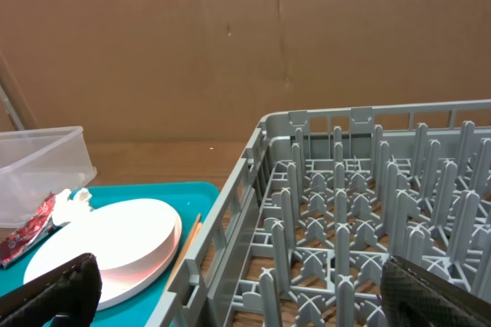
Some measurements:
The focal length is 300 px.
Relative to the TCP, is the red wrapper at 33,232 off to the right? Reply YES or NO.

NO.

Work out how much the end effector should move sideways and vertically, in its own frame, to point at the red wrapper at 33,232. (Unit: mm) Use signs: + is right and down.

[-297, 194]

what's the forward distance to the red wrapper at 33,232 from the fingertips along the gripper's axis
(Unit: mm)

266

